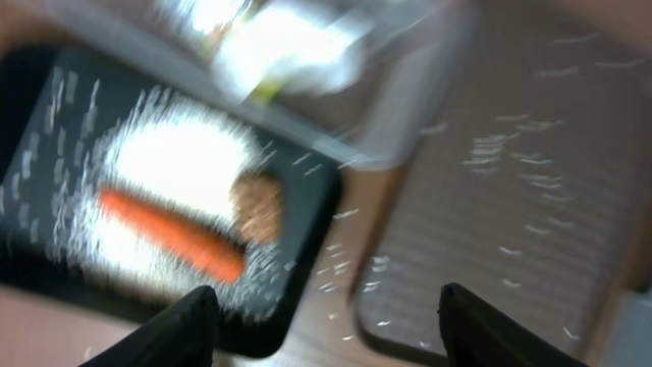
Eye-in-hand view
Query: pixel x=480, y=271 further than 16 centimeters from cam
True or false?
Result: true
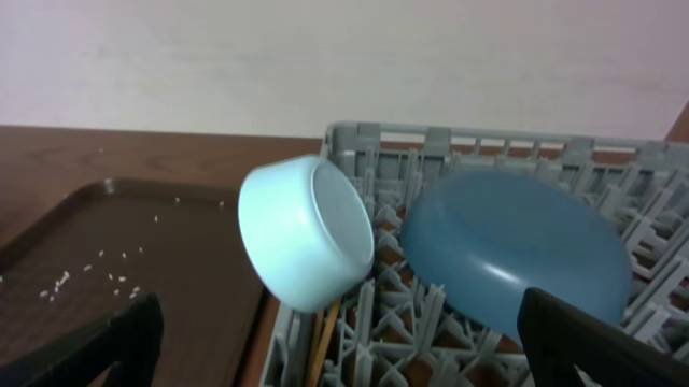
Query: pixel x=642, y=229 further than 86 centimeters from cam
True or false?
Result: false
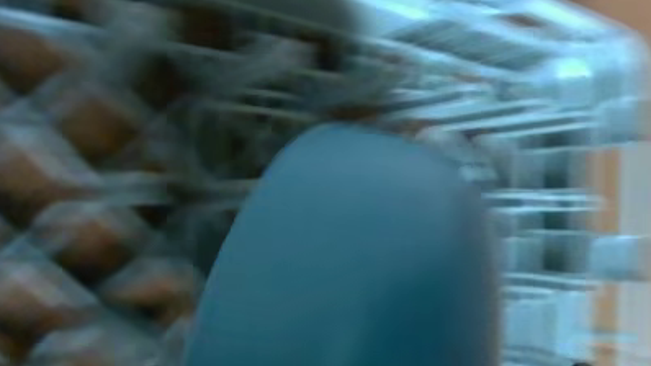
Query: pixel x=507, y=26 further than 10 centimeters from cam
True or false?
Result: true
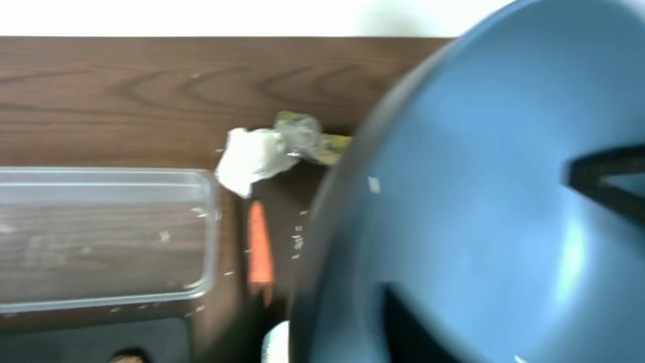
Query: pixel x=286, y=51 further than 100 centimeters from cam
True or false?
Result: false
